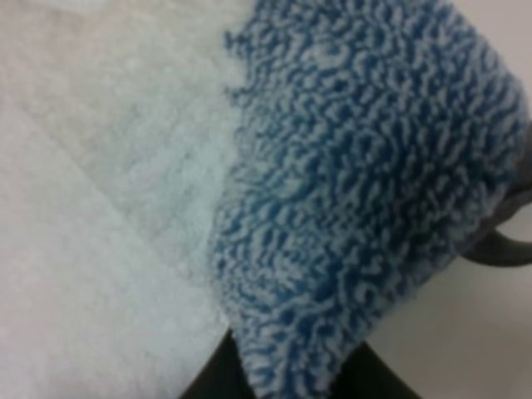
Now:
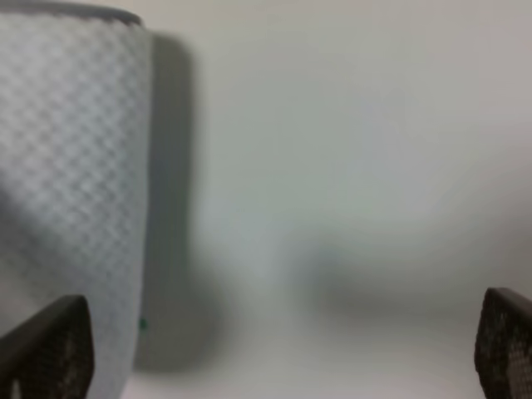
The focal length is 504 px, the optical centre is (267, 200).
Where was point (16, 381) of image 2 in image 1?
on the gripper
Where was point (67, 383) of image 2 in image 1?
on the gripper
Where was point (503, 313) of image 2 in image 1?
on the gripper
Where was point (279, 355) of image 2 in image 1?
out of view
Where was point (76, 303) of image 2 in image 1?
on the gripper
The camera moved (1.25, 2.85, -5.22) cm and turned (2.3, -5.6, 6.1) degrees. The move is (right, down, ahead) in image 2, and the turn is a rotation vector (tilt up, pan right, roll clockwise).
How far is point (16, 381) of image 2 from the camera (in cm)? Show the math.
Match in image 1: it moves with the camera, so can't triangulate
Depth ≈ 9.5 cm
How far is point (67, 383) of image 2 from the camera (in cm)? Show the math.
Match in image 1: it moves with the camera, so can't triangulate
Depth ≈ 11.2 cm
